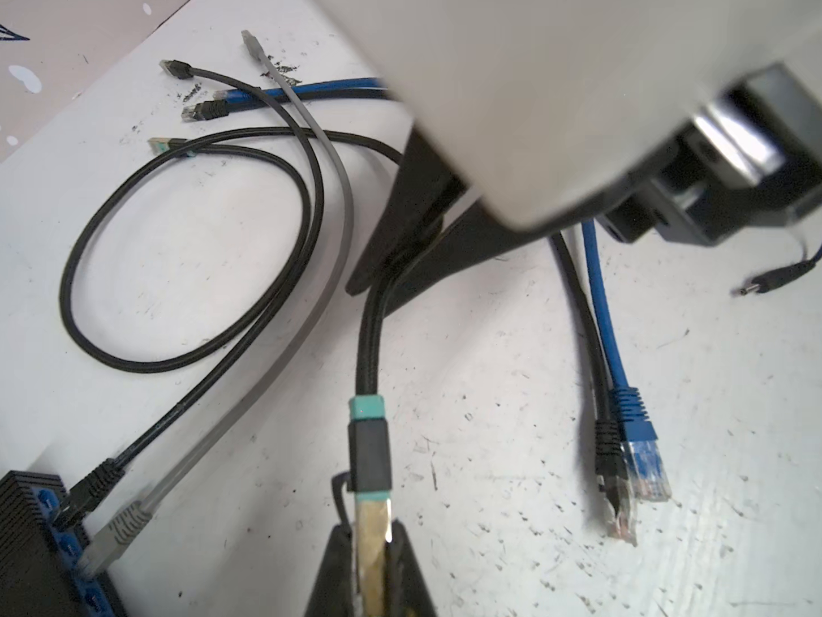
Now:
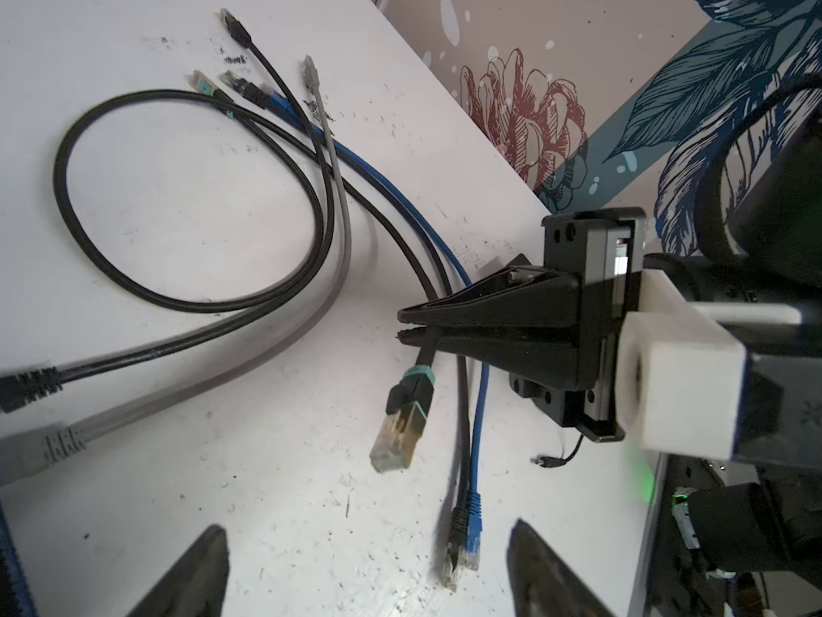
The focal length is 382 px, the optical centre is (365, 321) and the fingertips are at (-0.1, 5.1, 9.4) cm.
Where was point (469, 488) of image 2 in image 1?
[613, 386]
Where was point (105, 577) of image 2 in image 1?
out of view
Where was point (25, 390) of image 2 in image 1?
[91, 489]
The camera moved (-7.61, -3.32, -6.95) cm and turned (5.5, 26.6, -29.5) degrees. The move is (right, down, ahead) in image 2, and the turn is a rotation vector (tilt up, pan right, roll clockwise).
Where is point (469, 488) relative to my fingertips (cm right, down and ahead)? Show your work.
Same point in image 1: (613, 386)
Lens distortion: small
Corrected for the turn = (613, 386) rotated by (-5.5, -26.6, 29.5) degrees = (355, 472)
Shift in x = 355 - 469 = -114 px
Pixels from centre = 355 - 365 = -10 px
Depth = (focal length * move right - pixels from centre * move ahead) / shift = (382 * (-7.61) - (-10) * (-6.95)) / (-114) = (-2907.02 - 69.5) / (-114) = -2976.52 / (-114) = 26.1 cm
Right of the camera ≈ 7.1 cm
Down from the camera ≈ 10.7 cm
Offset = (right, down, depth) - fingertips = (7.1, 10.7, 26.1) - (-0.1, 5.1, 9.4) = (7.2, 5.6, 16.7) cm
If I closed now, would that point be between the fingertips? no
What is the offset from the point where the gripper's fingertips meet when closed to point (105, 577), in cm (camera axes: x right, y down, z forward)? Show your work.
Same point in image 1: out of view, so can't triangulate
Depth by eye ≈ 16.5 cm
Right of the camera ≈ -11.3 cm
Down from the camera ≈ 10.4 cm
Offset = (right, down, depth) - fingertips = (-11.3, 10.4, 16.5) - (-0.1, 5.1, 9.4) = (-11.2, 5.3, 7.1) cm
If I closed now, would that point be between the fingertips? no
